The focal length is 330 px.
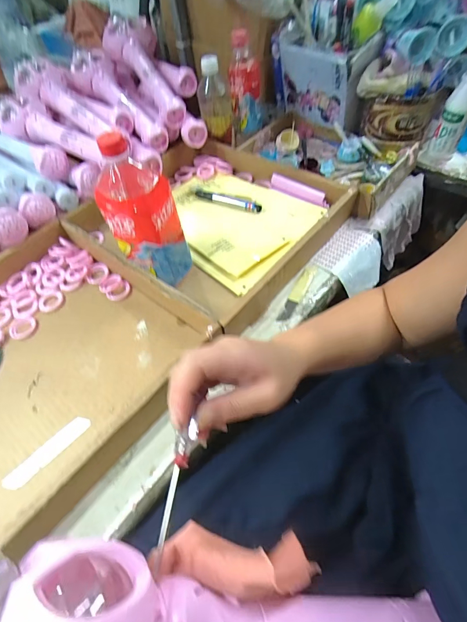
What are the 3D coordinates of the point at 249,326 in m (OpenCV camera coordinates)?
(0.022, 0.022, 0.474)

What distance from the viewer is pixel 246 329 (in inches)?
18.52

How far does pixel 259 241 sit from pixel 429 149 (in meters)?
0.432

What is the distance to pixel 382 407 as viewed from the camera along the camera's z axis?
42.1 cm

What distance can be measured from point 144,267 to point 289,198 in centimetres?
30.4

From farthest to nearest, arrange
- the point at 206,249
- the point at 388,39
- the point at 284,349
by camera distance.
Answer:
1. the point at 388,39
2. the point at 206,249
3. the point at 284,349

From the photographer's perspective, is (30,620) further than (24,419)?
No

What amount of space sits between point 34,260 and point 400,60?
745mm

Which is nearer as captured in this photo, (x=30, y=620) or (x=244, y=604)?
(x=30, y=620)

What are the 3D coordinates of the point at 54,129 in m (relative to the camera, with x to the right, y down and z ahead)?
(-0.324, -0.329, 0.608)

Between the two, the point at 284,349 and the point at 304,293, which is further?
the point at 304,293

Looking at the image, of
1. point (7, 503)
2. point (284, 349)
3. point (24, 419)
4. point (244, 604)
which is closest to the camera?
point (244, 604)

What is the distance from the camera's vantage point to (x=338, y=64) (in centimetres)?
61.2

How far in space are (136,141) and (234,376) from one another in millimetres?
570

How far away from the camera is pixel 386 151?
0.671 metres

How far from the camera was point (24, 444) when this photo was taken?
15.78 inches

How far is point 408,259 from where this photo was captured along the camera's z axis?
36.15 inches

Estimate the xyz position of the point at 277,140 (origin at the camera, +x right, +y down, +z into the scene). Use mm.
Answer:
(94, -368, 719)

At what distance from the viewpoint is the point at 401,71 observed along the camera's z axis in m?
0.609

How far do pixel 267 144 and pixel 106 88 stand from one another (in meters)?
0.360

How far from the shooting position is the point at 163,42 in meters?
0.840

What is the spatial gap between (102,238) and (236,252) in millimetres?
256

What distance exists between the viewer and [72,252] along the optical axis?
1.891 feet
